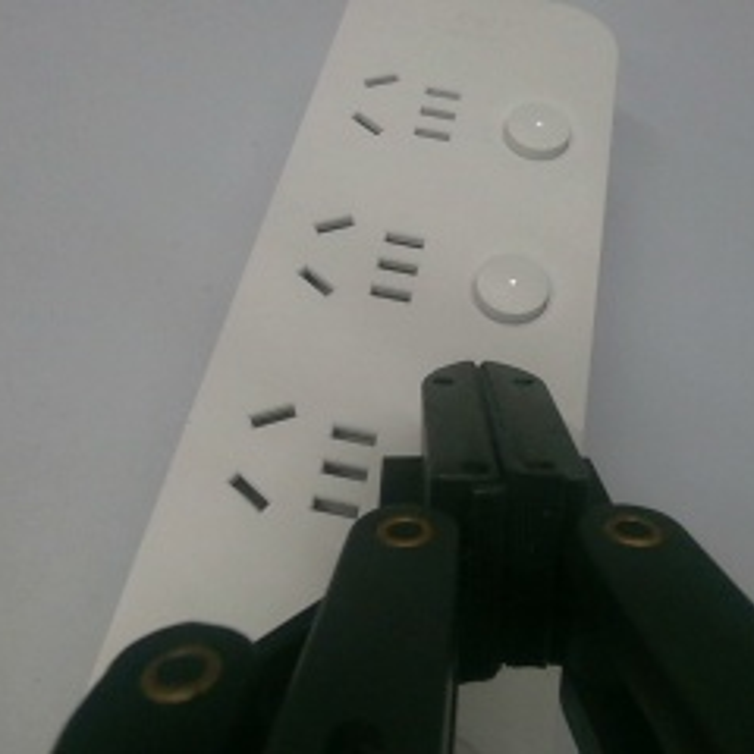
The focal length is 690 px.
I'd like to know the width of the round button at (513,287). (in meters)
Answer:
0.014 meters
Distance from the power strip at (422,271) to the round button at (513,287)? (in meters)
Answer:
0.017 meters
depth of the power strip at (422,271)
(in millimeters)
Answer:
130 millimeters
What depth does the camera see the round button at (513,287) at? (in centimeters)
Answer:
12.8 centimeters
